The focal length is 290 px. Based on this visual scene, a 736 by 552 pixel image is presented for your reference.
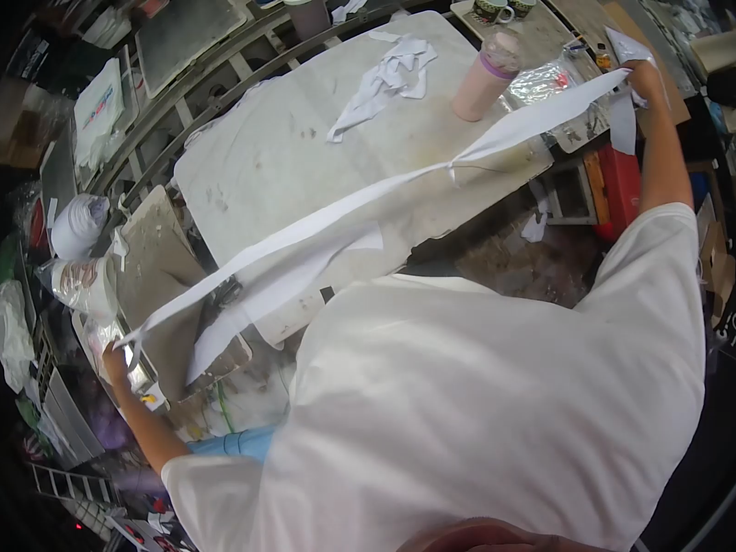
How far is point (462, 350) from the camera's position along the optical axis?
0.242 metres

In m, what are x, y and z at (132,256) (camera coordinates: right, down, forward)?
(-0.707, -0.054, 0.634)

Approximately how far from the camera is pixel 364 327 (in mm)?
335

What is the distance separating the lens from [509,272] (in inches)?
54.74

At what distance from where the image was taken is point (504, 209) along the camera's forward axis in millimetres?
1328

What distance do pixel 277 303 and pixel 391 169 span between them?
0.398 metres

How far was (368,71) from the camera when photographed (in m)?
0.538

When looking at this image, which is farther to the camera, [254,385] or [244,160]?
[254,385]

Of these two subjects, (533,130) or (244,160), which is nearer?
(533,130)

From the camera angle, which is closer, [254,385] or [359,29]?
[359,29]

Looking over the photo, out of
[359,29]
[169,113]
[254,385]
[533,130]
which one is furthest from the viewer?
[254,385]

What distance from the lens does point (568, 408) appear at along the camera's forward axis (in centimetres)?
14.7

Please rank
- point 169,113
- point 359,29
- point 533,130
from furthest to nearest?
point 169,113, point 359,29, point 533,130

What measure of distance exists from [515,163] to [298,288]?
59.0 cm

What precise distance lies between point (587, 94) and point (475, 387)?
50.7 centimetres

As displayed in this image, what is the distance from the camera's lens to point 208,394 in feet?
4.999

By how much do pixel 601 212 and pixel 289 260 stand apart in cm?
123.6

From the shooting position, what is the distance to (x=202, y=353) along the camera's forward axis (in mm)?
658

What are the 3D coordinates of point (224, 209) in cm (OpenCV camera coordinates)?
(-34.9, -15.8, 61.2)

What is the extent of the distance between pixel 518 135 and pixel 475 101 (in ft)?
0.551

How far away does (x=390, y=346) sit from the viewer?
0.290 metres

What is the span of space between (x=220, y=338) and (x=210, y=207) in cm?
33.3

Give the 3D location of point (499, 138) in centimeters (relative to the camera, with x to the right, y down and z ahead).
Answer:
(21.4, -22.5, 39.2)
